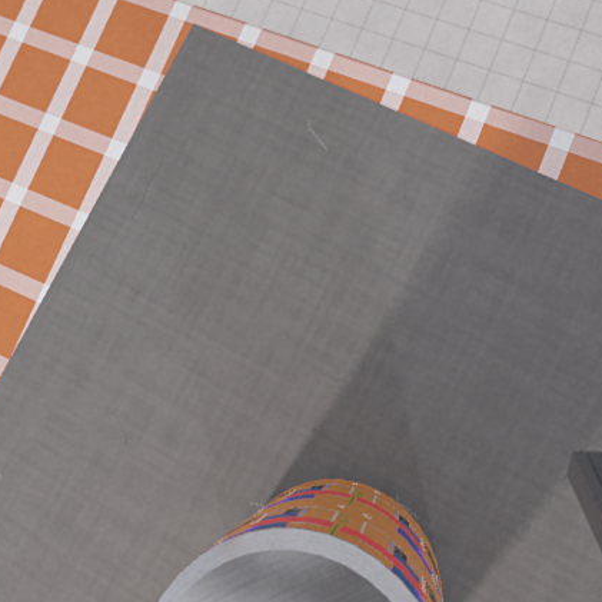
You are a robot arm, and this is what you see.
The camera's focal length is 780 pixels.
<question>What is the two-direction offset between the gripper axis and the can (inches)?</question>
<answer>Right by 0.4 in and down by 2.1 in</answer>
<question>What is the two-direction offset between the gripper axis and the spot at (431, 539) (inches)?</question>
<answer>Right by 2.3 in and down by 5.1 in</answer>
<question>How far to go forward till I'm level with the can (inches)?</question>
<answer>0.8 in</answer>
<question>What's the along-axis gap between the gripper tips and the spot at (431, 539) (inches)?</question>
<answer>3.6 in</answer>
